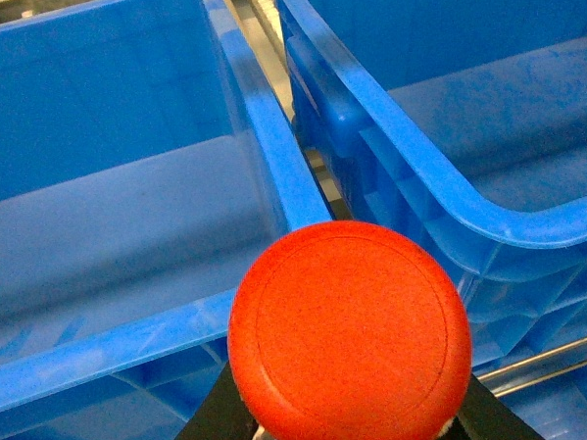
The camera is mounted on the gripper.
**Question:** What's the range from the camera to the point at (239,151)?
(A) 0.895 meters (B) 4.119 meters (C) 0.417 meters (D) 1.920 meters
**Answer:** C

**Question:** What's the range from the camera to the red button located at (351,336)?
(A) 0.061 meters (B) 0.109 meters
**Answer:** A

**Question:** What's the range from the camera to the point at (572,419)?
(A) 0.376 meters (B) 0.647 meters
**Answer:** B

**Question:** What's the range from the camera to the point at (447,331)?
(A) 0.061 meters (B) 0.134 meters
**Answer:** A

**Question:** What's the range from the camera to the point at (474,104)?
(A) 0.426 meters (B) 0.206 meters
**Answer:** A

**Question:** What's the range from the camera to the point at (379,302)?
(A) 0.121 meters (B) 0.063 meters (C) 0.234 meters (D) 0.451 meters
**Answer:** B

